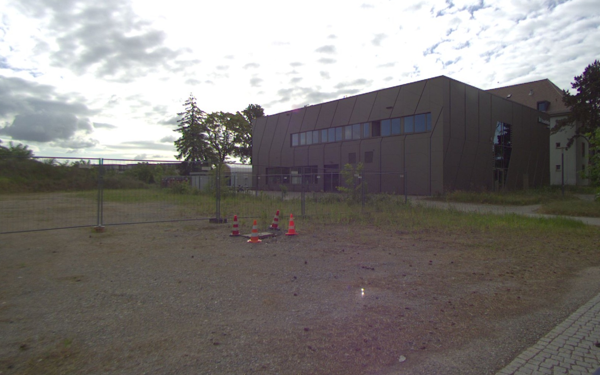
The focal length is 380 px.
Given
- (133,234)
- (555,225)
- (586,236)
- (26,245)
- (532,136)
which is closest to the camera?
(26,245)

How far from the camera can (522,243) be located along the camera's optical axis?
9.25m

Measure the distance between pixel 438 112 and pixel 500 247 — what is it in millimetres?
25237

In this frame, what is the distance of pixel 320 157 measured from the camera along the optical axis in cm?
4313

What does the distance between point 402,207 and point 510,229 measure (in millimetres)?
7008

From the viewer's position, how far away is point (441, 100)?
103 ft

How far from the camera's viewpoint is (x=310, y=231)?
34.6ft

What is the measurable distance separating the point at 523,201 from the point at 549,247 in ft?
53.5

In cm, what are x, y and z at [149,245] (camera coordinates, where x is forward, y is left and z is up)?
(845, 333, -123)

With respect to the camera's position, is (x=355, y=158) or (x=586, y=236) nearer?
(x=586, y=236)

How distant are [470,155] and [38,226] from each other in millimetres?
33018

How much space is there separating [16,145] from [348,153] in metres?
57.0

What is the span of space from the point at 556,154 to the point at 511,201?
44777 mm

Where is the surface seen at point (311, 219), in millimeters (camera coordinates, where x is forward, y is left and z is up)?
(13992, -439, -1134)

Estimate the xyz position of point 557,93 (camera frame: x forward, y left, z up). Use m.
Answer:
(61.58, -43.08, 15.08)

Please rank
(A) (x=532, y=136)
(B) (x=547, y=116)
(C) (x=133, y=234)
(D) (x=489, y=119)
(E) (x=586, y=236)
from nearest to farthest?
(C) (x=133, y=234), (E) (x=586, y=236), (D) (x=489, y=119), (A) (x=532, y=136), (B) (x=547, y=116)

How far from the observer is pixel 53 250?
787 cm

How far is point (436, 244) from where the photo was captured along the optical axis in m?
8.82

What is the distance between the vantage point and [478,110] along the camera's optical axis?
35.2m

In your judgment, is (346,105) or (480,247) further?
(346,105)

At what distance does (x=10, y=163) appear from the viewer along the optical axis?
53.8 m

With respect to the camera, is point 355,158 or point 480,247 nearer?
point 480,247

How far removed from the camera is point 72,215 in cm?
1476
